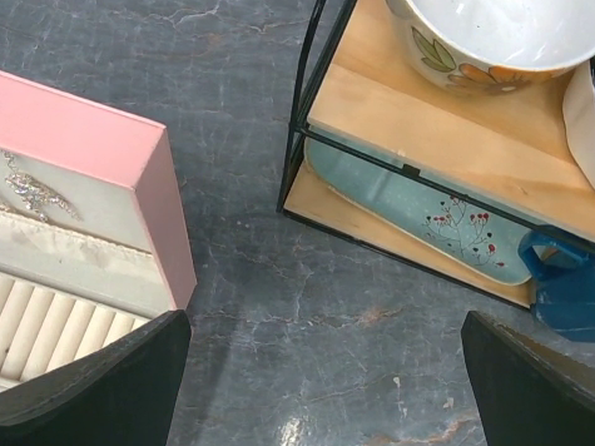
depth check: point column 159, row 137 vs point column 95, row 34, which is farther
Point column 95, row 34

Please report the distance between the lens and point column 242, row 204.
420 mm

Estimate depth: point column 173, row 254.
242 mm

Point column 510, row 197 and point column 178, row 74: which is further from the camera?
Point column 178, row 74

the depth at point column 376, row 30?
279 mm

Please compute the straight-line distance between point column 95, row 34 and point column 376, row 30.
285 mm

